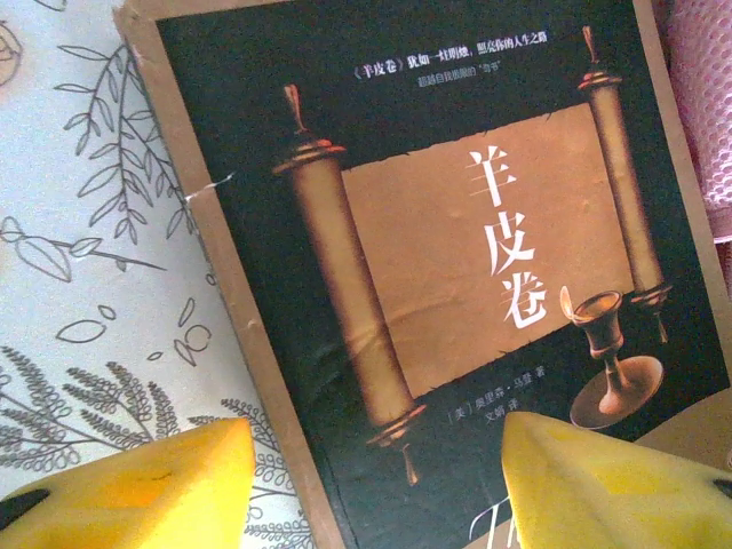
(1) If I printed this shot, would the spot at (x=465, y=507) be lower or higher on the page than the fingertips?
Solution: Lower
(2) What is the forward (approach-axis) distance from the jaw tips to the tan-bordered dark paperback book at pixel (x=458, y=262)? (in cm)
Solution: 3.6 cm
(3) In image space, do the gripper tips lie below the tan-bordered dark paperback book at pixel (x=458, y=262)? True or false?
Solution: True
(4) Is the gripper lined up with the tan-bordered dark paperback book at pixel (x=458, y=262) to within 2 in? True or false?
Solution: True
